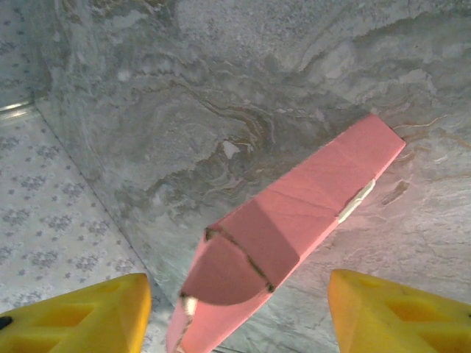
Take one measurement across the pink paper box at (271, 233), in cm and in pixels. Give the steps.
True size ≈ 3.0 cm
Opposite edges: (242, 205), (301, 262)
Size in pixels = √((301 - 242)² + (262 - 205)²) = 82 px
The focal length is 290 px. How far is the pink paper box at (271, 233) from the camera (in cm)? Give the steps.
Depth = focal length · true size / size in pixels = 290 · 3.0 / 82 = 10.6 cm
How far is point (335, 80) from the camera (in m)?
0.179
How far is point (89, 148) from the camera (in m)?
0.575
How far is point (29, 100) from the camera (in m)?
0.711
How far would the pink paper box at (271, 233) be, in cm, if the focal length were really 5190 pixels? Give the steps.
Depth = focal length · true size / size in pixels = 5190 · 3.0 / 82 = 189.9 cm
